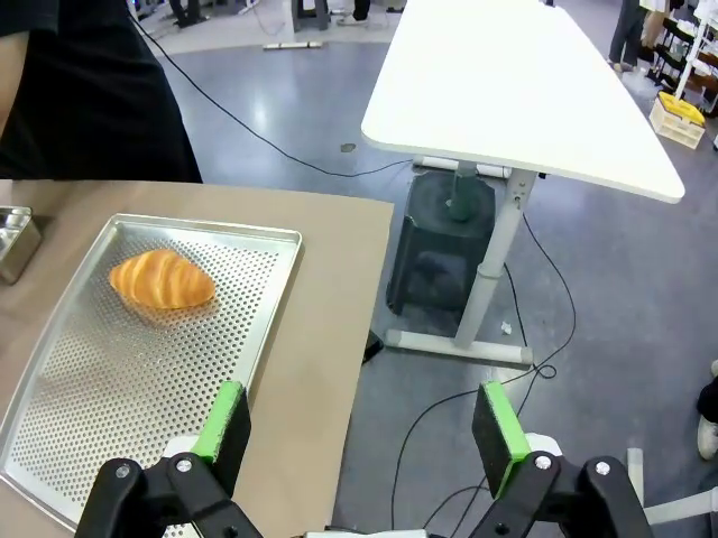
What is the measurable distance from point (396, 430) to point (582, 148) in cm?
96.7

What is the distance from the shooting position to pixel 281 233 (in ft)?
1.592

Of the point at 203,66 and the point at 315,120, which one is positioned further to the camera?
the point at 203,66

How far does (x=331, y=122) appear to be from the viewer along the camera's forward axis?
7.300ft

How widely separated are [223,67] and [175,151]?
104.37 inches

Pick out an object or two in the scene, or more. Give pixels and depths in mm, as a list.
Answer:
- tray (125,380): 381 mm
- bread (160,279): 408 mm

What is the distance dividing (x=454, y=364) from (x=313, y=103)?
183.0 centimetres

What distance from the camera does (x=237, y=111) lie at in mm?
2359

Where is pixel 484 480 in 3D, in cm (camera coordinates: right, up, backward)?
(38.3, -62.4, -110.1)

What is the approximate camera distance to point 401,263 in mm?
1283

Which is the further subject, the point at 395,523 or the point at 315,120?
the point at 315,120

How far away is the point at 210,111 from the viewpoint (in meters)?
2.387

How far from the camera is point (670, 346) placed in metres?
1.300

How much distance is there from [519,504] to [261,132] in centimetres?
237.2

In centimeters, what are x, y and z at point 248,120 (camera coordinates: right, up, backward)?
(-67.7, 95.6, -228.3)

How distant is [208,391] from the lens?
375mm

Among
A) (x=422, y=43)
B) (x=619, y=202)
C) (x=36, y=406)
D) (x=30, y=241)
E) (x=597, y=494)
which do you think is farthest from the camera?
(x=619, y=202)

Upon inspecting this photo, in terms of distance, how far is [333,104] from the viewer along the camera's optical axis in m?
2.347
